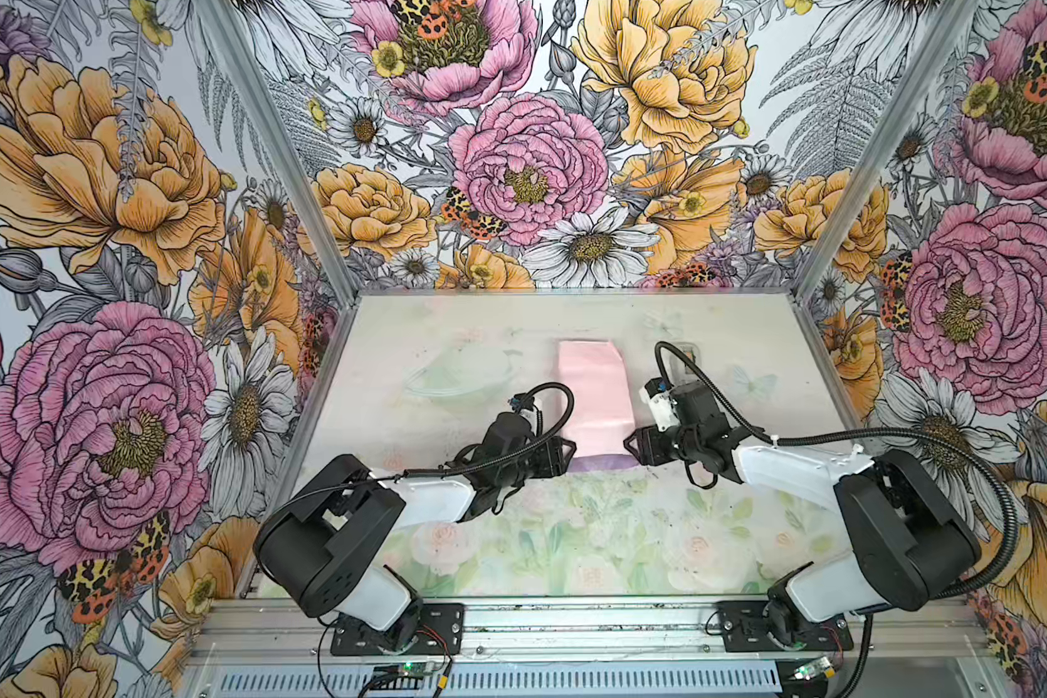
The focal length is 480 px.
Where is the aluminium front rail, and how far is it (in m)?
(544, 634), 0.765 m
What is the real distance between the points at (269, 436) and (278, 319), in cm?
23.5
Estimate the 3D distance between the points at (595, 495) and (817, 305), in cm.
79.0
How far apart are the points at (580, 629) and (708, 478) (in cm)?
35.7
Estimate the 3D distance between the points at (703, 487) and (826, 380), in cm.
51.0
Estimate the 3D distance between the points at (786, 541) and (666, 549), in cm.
21.5
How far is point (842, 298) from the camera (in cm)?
113.2
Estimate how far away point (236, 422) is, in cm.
84.1
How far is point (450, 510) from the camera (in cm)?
62.4
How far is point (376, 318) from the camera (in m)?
1.213
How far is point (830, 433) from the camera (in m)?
0.561
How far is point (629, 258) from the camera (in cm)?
121.2
